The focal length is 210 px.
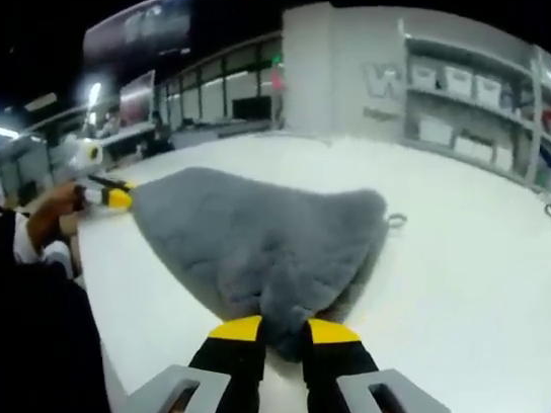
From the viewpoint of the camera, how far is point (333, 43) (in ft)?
7.15

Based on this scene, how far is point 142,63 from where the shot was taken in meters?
0.64

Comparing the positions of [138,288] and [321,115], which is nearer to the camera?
[138,288]

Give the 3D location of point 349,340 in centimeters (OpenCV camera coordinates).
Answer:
(3.2, 5.8, 7.6)

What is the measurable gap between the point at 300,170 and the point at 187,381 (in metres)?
0.44

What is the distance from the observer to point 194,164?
0.56m

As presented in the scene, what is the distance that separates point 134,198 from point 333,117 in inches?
109.53

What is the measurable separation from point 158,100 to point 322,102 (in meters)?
4.36

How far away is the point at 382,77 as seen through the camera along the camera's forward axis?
207.7cm

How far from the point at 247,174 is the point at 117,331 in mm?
371

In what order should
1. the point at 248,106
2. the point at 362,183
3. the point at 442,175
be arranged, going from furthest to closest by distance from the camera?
the point at 248,106 > the point at 442,175 > the point at 362,183

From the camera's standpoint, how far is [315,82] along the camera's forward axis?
8.099 ft

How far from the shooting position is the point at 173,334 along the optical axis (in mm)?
117

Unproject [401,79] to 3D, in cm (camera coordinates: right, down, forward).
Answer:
(150.7, -157.4, 194.5)

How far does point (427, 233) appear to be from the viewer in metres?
0.22

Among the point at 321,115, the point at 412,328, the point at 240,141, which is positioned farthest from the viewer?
the point at 321,115

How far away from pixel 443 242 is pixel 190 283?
277mm

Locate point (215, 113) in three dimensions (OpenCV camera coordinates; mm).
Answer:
(-1381, -2155, 4516)

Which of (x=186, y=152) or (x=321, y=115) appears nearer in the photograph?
(x=186, y=152)

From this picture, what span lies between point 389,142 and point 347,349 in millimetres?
2813

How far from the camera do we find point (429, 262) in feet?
0.56

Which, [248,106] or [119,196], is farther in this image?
[248,106]

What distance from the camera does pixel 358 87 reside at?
2.30 meters
